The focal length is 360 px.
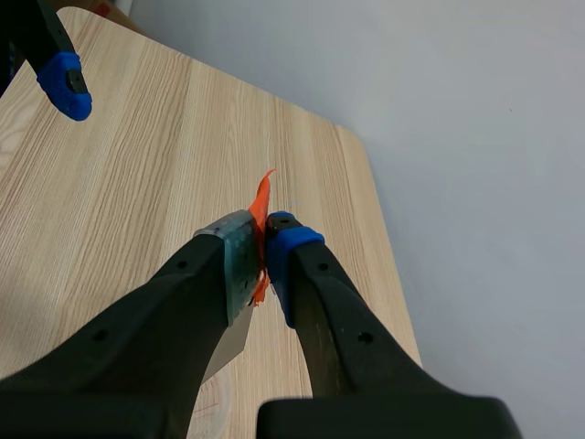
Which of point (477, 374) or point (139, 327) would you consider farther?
point (477, 374)

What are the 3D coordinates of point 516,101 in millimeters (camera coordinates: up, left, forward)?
(208, -394, 637)

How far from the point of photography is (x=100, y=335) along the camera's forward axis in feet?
0.21

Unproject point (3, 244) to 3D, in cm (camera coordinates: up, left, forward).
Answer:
(-2.5, 27.7, 33.1)

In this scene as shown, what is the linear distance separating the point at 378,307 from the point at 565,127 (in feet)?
1.52

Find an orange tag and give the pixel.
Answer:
(260,207)

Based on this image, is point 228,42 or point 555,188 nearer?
point 555,188

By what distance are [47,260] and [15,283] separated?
33 mm

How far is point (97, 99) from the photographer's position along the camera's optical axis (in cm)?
47.9

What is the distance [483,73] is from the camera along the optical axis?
637 millimetres

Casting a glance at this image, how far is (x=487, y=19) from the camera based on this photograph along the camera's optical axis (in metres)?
0.59

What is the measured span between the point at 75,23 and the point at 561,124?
2.681 ft

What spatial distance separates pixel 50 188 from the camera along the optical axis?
0.38m

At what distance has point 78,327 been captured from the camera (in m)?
0.33

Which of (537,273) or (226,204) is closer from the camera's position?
(226,204)

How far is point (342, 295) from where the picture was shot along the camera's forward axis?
7.7 centimetres

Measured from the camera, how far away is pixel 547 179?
67.6 cm

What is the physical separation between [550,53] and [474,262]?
1.479ft
